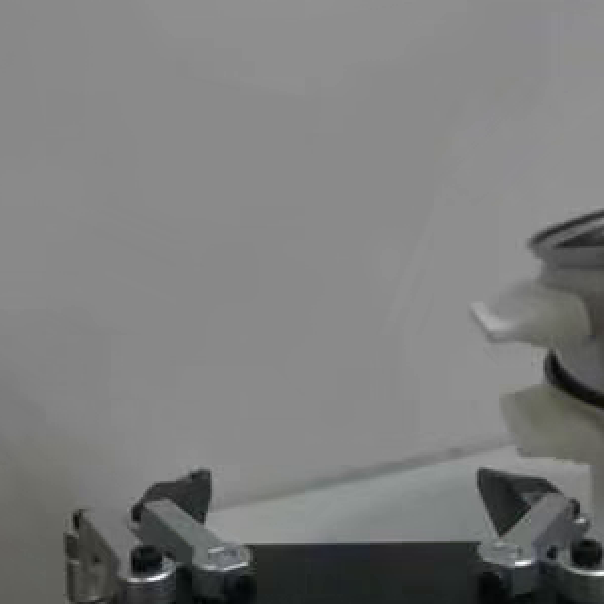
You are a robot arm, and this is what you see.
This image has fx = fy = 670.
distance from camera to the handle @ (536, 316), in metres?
Roughly 0.307 m.
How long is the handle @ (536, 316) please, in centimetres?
Roughly 5.5 cm.
